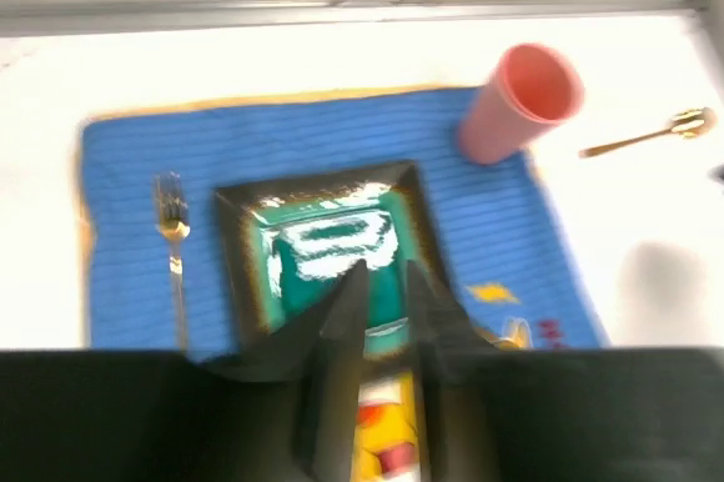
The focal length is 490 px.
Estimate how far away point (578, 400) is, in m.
0.032
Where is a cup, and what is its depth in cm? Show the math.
Location: (531, 94)
Edge pixels: (458, 134), (568, 65)
Span in the image = √((568 − 458)² + (134 − 65)²) = 130 px
Real span ≈ 13.1 cm
Distance from the camera = focal length × real span ÷ span in the image = 490 × 13.1 ÷ 130 = 49.4 cm
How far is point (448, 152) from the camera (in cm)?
54.2
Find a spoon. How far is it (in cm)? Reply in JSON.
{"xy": [692, 122], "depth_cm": 67.7}
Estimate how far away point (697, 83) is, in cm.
71.6
